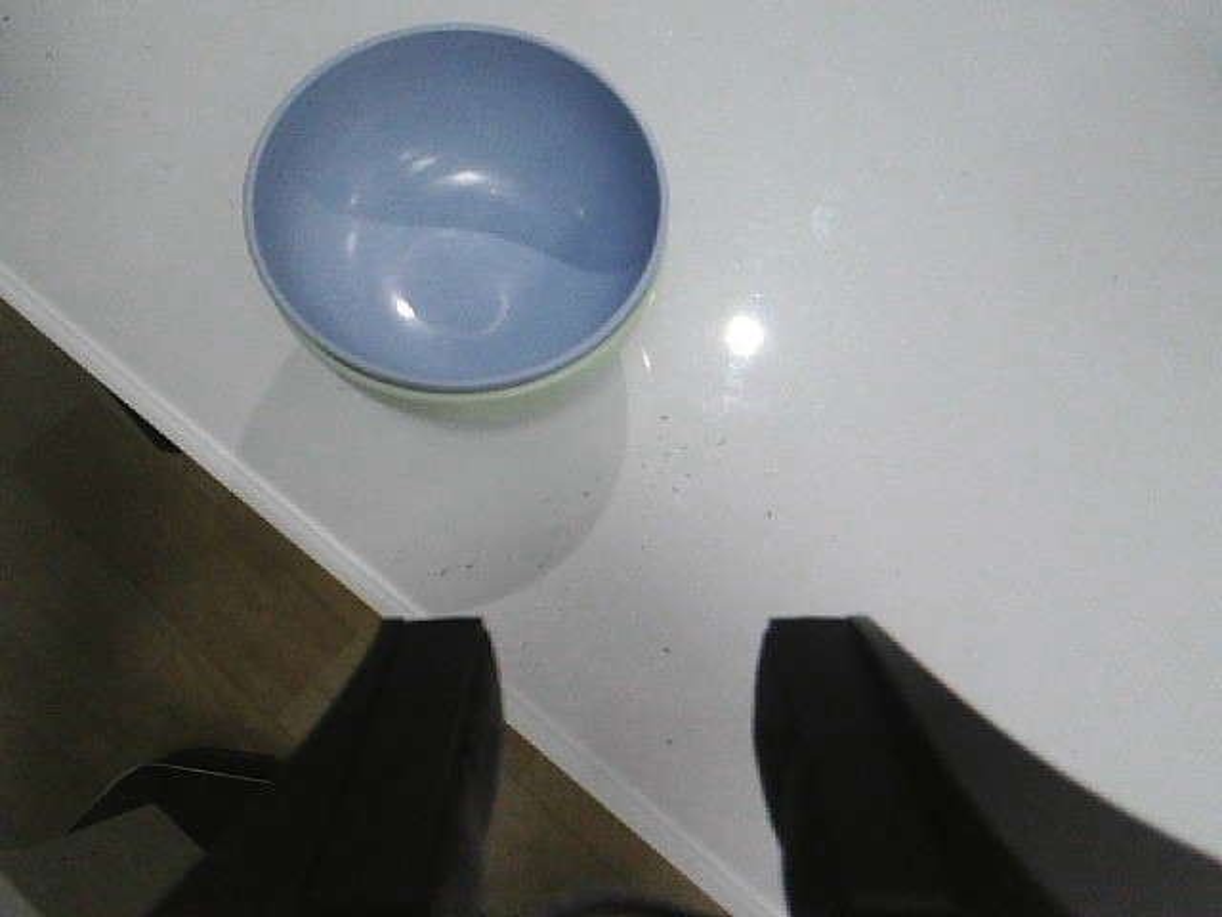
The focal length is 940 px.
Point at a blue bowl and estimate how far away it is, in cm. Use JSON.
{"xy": [455, 195], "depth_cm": 36.1}
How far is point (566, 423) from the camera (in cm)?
34.9
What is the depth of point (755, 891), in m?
0.28
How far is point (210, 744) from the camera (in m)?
1.10
